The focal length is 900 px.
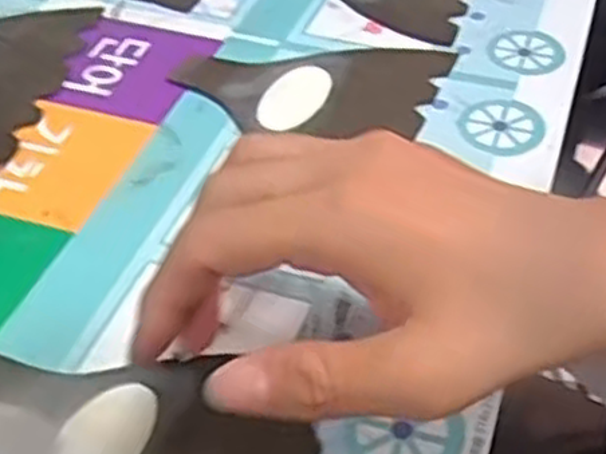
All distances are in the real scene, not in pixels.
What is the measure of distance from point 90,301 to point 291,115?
0.421ft

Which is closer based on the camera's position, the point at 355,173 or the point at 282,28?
the point at 355,173

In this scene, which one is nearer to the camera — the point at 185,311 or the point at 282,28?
the point at 185,311

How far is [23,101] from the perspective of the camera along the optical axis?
0.44 m

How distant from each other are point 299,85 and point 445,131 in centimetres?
7.7

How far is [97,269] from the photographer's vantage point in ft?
1.21

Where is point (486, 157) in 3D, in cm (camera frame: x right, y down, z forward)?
(8.3, -3.2, 40.0)

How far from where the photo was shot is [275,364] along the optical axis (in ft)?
0.83

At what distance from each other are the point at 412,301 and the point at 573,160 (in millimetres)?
1231

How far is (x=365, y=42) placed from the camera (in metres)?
0.47

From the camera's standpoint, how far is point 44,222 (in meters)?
0.39

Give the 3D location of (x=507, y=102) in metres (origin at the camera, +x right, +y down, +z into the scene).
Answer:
(0.099, -0.060, 0.425)

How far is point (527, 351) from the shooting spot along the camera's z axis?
0.775 feet

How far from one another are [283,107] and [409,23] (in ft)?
0.32

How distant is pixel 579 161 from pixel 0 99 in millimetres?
1111

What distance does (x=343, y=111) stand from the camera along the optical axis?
0.42 m

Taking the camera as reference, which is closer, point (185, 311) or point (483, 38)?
point (185, 311)

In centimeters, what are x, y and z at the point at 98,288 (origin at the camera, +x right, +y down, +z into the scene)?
(-7.7, 2.3, 36.1)

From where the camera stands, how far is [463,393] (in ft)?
0.77

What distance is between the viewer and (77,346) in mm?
341

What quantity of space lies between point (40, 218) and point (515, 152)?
0.21 m
